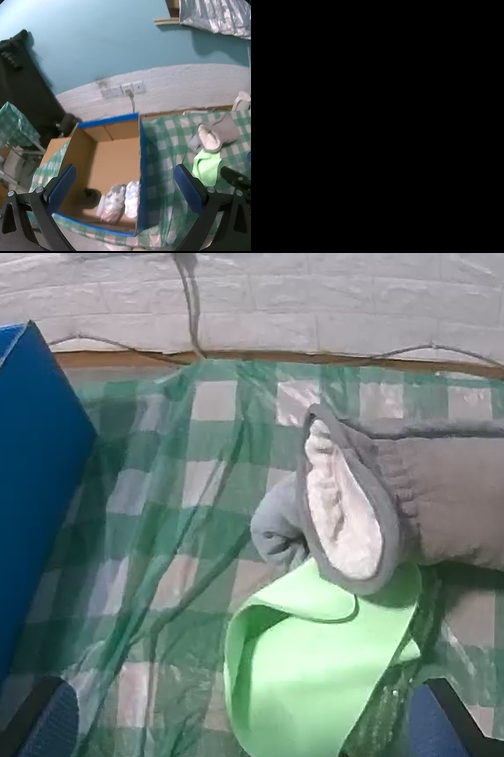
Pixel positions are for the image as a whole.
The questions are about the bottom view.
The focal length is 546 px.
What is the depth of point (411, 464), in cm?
23.2
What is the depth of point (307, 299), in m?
0.807
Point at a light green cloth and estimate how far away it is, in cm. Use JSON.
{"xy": [311, 672], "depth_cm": 25.6}
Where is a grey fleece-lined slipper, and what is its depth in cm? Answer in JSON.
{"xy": [487, 496], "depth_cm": 23.1}
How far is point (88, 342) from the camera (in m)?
1.006
